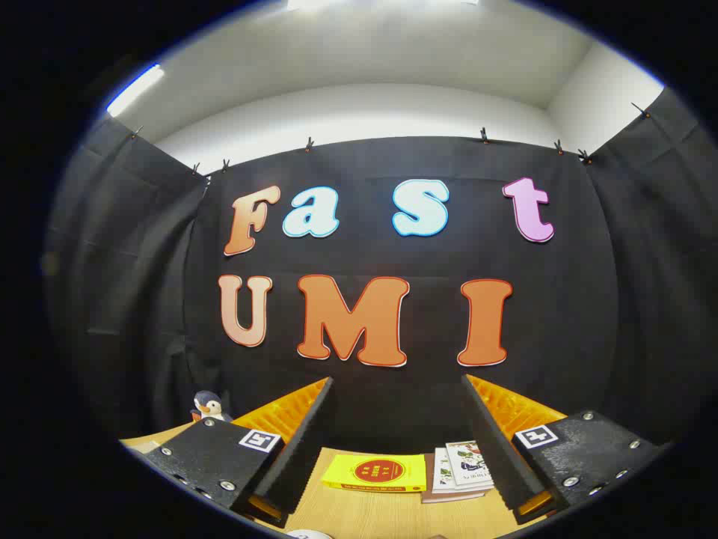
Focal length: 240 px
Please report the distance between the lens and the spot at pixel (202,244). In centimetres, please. 100.3 centimetres
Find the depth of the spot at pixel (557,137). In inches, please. 32.2 inches
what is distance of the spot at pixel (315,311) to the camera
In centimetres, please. 74.8 centimetres
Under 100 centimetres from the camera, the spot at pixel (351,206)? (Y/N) Y
